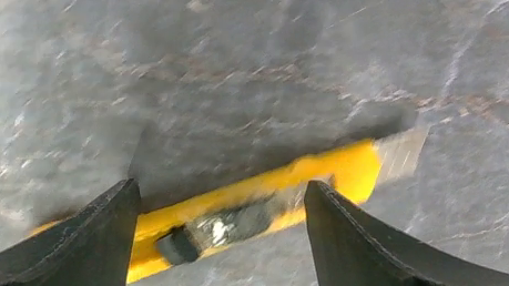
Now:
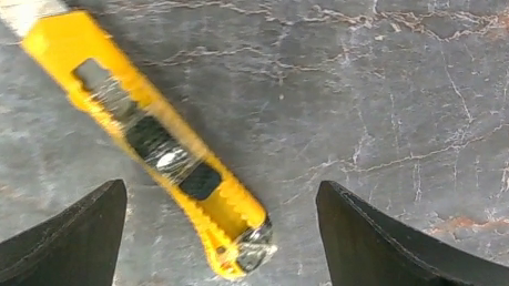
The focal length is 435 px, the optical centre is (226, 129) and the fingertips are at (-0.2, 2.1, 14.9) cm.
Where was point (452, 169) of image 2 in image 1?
[499, 248]
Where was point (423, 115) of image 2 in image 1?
[477, 196]
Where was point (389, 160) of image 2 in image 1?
[439, 236]
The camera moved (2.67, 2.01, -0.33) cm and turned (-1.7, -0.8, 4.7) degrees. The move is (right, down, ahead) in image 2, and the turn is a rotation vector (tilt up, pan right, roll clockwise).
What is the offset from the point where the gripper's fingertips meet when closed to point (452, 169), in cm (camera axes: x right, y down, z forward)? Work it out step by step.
In image 1: (499, 248)
Lens distortion: small
Without the rotation = (499, 248) rotated by (1.7, 0.8, -4.7) degrees = (514, 212)
Disparity in x = 514 - 452 = 62 px
Pixels from centre = 514 - 226 = 288 px
Depth = (focal length * move right - pixels from centre * move ahead) / disparity = (435 * 2.67 - 288 * (-0.33)) / 62 = (1161.45 - (-95.04)) / 62 = 1256.49 / 62 = 20.3 cm
Right of the camera ~ 10.7 cm
Down from the camera ~ 1.8 cm
From the fingertips = (right, down, depth) - fingertips = (10.7, 1.8, 20.3) - (-0.2, 2.1, 14.9) = (10.9, -0.3, 5.4) cm
Would the fingertips close on that exact spot? no
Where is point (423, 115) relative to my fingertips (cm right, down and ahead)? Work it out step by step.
In image 1: (477, 196)
Lens distortion: small
Without the rotation = (477, 196) rotated by (1.7, 0.8, -4.7) degrees = (488, 162)
Disparity in x = 488 - 423 = 65 px
Pixels from centre = 488 - 226 = 262 px
Depth = (focal length * move right - pixels from centre * move ahead) / disparity = (435 * 2.67 - 262 * (-0.33)) / 65 = (1161.45 - (-86.46)) / 65 = 1247.91 / 65 = 19.2 cm
Right of the camera = (x - centre x) * depth / focal length = (423 - 226) * 19.2 / 435 = 8.7 cm
Down from the camera = (y - centre y) * depth / focal length = (115 - 129) * 19.2 / 435 = -0.6 cm
From the fingertips = (right, down, depth) - fingertips = (8.7, -0.6, 19.2) - (-0.2, 2.1, 14.9) = (8.9, -2.7, 4.3) cm
Would the fingertips close on that exact spot? no
